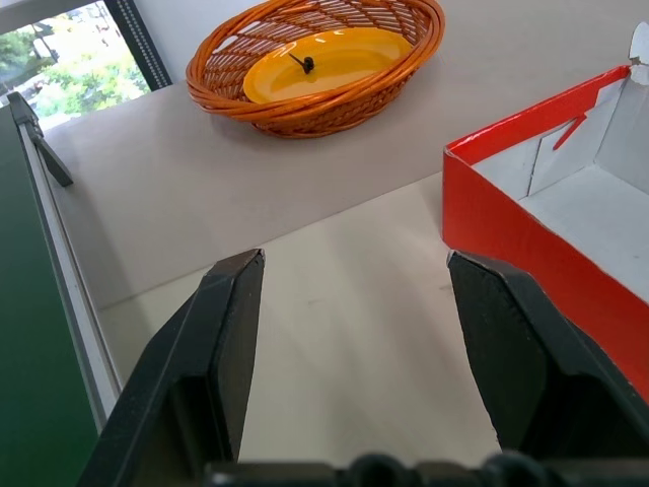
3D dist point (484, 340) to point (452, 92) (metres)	0.389
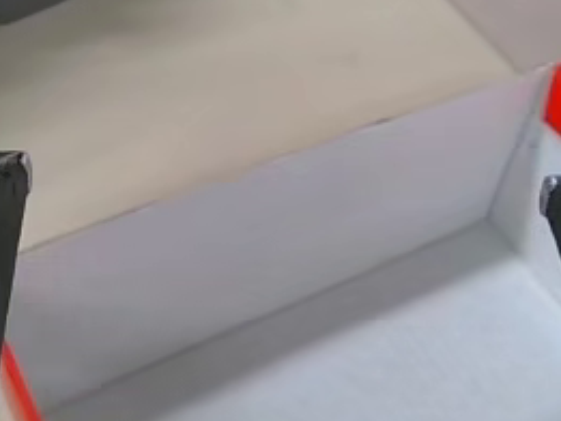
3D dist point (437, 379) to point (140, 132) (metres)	0.157
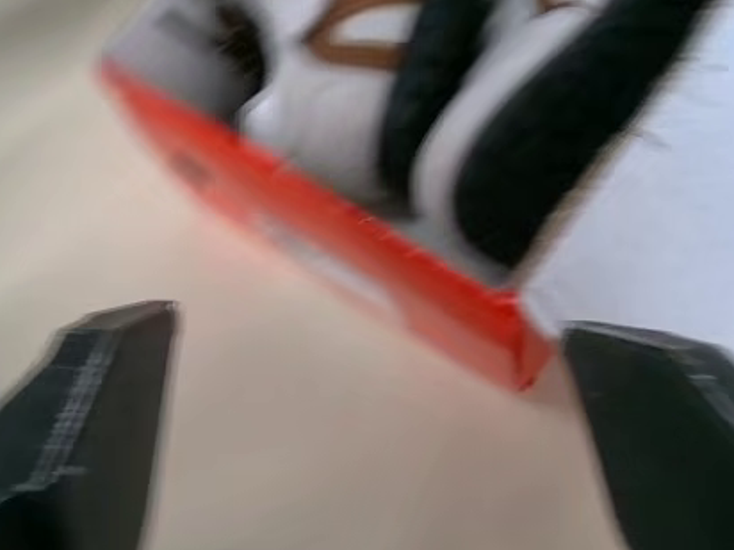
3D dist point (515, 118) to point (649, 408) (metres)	0.120
